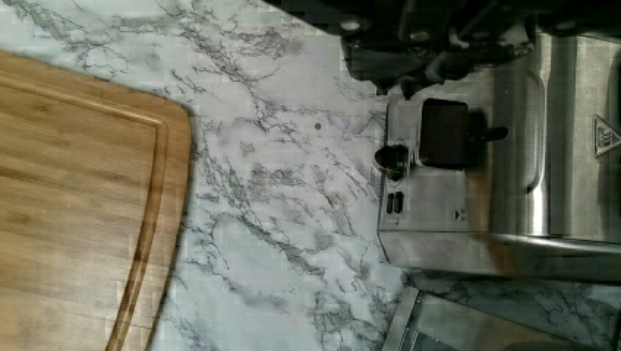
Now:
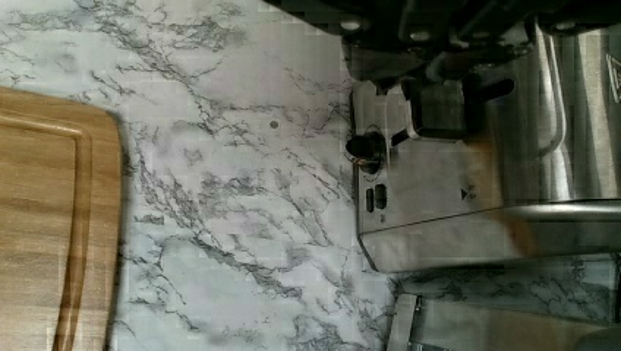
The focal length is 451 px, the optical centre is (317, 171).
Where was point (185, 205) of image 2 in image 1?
[236, 188]
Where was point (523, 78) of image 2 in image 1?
[517, 126]
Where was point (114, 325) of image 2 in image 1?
[172, 279]
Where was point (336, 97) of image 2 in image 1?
[375, 105]
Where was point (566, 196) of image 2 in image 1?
[536, 231]
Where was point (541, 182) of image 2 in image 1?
[518, 216]
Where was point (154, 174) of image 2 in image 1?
[215, 161]
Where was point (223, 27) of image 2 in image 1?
[284, 37]
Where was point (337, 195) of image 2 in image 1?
[365, 193]
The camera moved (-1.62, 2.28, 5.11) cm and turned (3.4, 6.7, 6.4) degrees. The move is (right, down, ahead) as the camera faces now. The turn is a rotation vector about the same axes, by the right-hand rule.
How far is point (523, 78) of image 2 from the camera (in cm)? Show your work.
In image 1: (517, 126)
Lens distortion: small
Without the rotation = (517, 126) rotated by (-3.4, -6.7, -6.4) degrees = (452, 136)
Shift in x = 452 - 523 = -71 px
Pixels from centre = 452 - 317 = 135 px
Depth = (focal length * move right - pixels from centre * move ahead) / shift = (451 * (-1.62) - 135 * 5.11) / (-71) = (-730.62 - 689.85) / (-71) = -1420.47 / (-71) = 20.0 cm
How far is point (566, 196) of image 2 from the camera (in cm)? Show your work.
In image 1: (536, 231)
Lens distortion: small
Without the rotation = (536, 231) rotated by (-3.4, -6.7, -6.4) degrees = (482, 234)
Shift in x = 482 - 566 = -84 px
Pixels from centre = 482 - 317 = 165 px
Depth = (focal length * move right - pixels from centre * move ahead) / shift = (451 * (-1.62) - 165 * 5.11) / (-84) = (-730.62 - 843.15) / (-84) = -1573.77 / (-84) = 18.7 cm
